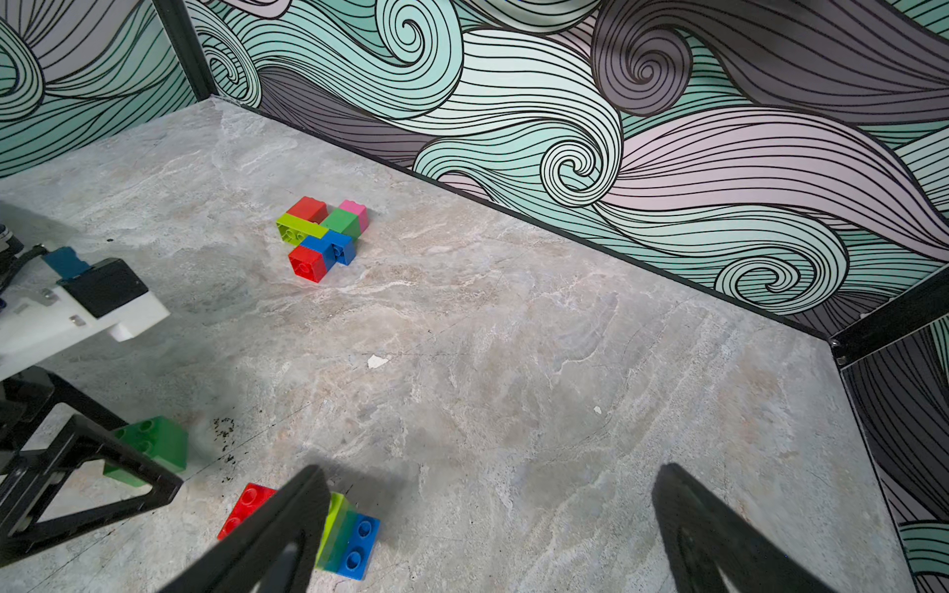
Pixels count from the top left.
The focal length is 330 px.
Find the depth of the pink brick at column 351, row 206.
[A] 888 millimeters [B] 464 millimeters
B

What is the projected distance from the fingertips to the blue brick at column 344, row 243 along the approach direction?
[A] 621 millimeters [B] 339 millimeters
B

How far to the left or right of where the gripper is pointing is the blue brick at column 344, row 243?
[A] 180 millimeters left [B] 180 millimeters right
A

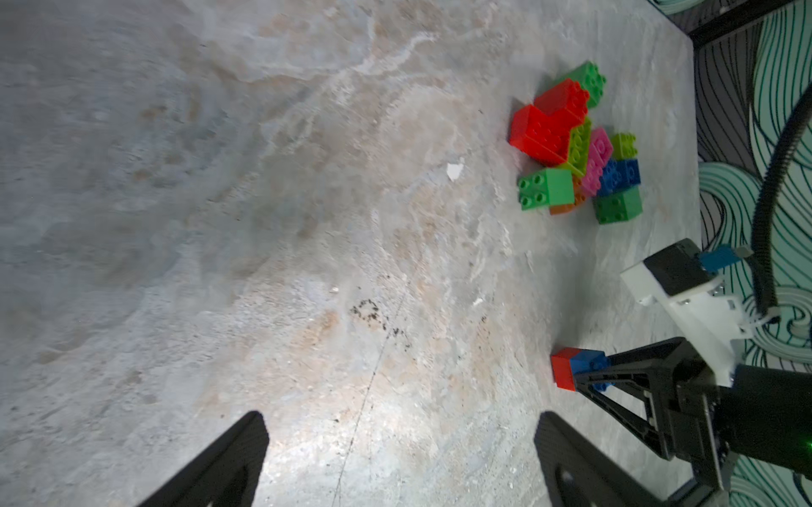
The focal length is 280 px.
Find the depth of the lime-green brick at column 545, row 189.
[A] 270 millimeters [B] 124 millimeters
A

What is the projected distance from the fingertips to the lego at column 539, row 136 along the approach direction?
[A] 237 millimeters [B] 110 millimeters
A

How far to the left or right of where the gripper is pointing is the lego at column 539, row 136?
[A] 137 millimeters left [B] 137 millimeters right
B

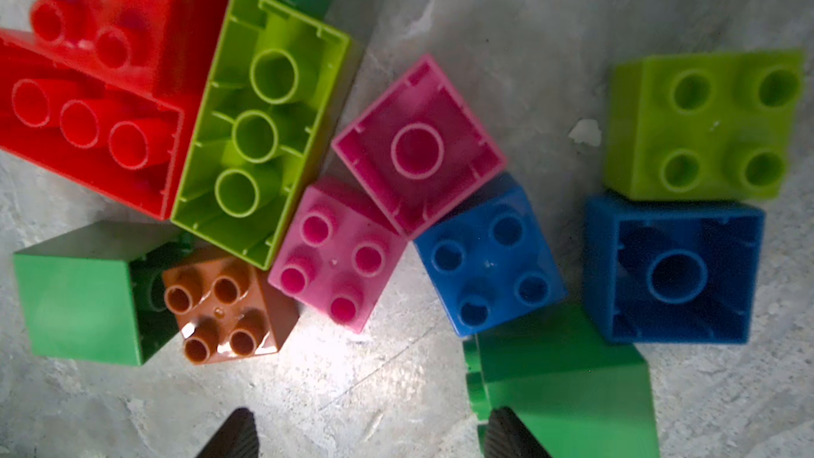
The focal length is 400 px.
Find the depth of the green brick at column 701, row 111.
[A] 228 millimeters [B] 145 millimeters [C] 358 millimeters [D] 93 millimeters
D

What is the projected distance from the fingertips to the orange brick at column 235, row 314 along the approach direction?
[A] 131 millimeters [B] 68 millimeters [C] 253 millimeters [D] 35 millimeters
D

How far to the left or right of where the gripper is pointing is the green brick at column 701, row 111?
[A] 78 millimeters right [B] 78 millimeters left
A

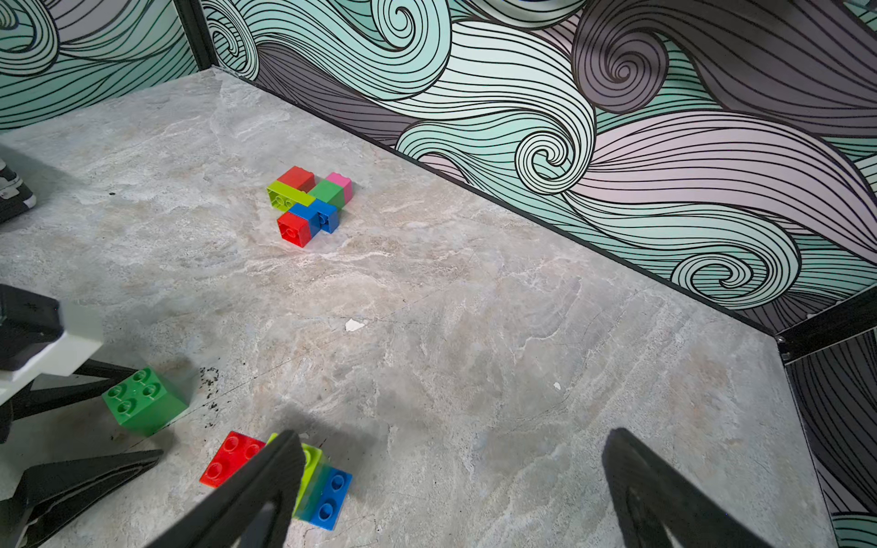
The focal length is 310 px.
Find the depth of the pink brick at column 336, row 177.
[A] 1987 millimeters [B] 956 millimeters [C] 460 millimeters
C

What is the projected distance from the fingertips to the green brick at column 144, row 402 along the approach direction?
[A] 230 millimeters [B] 113 millimeters
B

How far to the left or right of where the gripper is pointing is the blue brick at column 327, row 210?
[A] 166 millimeters right [B] 166 millimeters left
B

